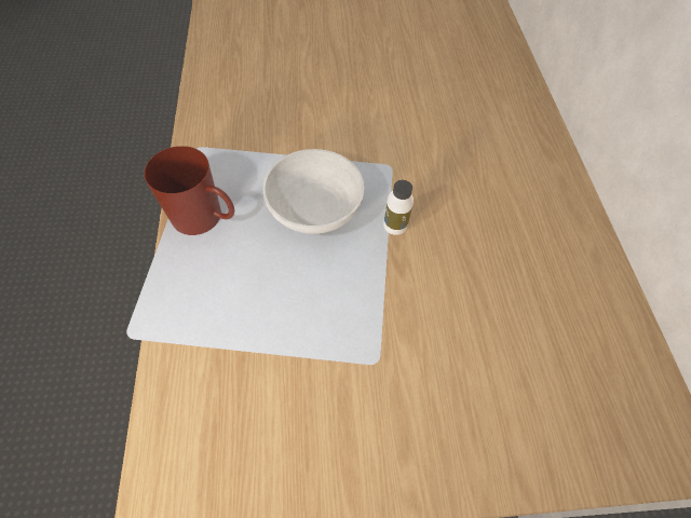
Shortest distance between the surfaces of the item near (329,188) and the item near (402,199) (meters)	0.041
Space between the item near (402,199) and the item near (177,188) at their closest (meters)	0.250
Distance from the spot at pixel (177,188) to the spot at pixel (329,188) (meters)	0.267
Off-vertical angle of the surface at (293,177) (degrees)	43
